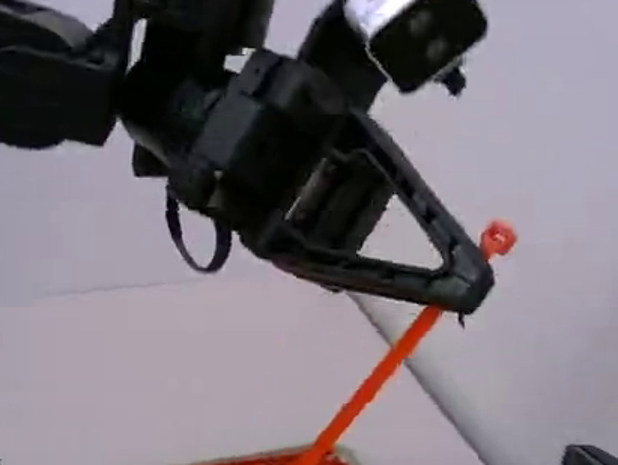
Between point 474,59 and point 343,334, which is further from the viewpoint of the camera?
point 343,334

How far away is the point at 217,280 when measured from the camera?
3.082 feet

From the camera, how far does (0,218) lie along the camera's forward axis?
2.620ft

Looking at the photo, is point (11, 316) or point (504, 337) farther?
point (11, 316)

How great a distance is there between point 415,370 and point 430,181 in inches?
9.83

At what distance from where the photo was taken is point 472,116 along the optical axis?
65.3 cm

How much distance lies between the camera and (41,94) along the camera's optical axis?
0.264m

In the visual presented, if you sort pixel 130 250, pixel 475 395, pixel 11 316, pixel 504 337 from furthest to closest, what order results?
pixel 130 250
pixel 11 316
pixel 475 395
pixel 504 337

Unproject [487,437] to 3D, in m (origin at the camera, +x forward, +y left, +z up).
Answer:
(0.641, -0.195, -0.223)

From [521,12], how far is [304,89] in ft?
1.495

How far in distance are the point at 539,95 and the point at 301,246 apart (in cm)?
42.5

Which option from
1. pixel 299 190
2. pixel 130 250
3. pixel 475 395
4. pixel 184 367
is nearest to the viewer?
pixel 299 190

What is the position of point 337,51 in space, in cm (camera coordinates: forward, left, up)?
(23.4, -1.1, 7.0)

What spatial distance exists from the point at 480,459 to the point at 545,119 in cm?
35.0

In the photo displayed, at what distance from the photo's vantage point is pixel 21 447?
1.861 feet

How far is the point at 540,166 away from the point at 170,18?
0.404m

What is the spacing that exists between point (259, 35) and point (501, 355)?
462 mm

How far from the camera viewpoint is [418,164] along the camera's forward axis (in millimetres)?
758

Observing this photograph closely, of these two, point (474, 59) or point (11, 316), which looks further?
point (11, 316)

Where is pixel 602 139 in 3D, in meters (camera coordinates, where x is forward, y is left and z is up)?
(0.495, -0.237, 0.075)

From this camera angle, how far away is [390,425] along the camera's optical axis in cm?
65.6

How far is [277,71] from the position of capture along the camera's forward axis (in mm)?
208

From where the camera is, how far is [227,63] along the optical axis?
294mm
